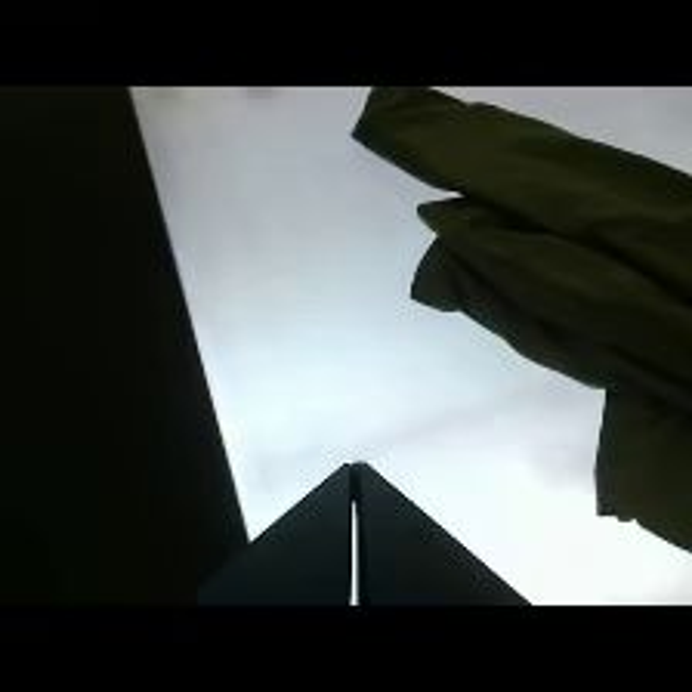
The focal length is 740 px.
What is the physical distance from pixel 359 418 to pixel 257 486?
8.1 centimetres

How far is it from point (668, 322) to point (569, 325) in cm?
6.2

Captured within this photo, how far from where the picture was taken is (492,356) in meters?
0.51

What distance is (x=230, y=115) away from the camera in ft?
1.92

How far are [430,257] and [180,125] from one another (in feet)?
0.75

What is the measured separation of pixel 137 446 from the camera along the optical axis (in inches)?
19.61

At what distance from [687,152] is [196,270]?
1.209 ft

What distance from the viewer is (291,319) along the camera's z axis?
1.730 feet

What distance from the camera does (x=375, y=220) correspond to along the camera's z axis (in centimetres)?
54.6

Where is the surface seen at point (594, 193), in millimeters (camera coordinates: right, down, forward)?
(192, -117, 525)

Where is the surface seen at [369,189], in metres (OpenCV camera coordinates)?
(0.035, -0.126, 0.555)

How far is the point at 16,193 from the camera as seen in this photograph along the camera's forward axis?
0.52 metres

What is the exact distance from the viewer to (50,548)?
1.536 feet

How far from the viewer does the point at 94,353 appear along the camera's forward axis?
51.1 centimetres

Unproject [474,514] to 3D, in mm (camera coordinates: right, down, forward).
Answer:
(97, 100, 473)

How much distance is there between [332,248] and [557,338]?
0.560 ft

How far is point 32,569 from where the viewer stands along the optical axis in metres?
0.46

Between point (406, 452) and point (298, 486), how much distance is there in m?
0.07
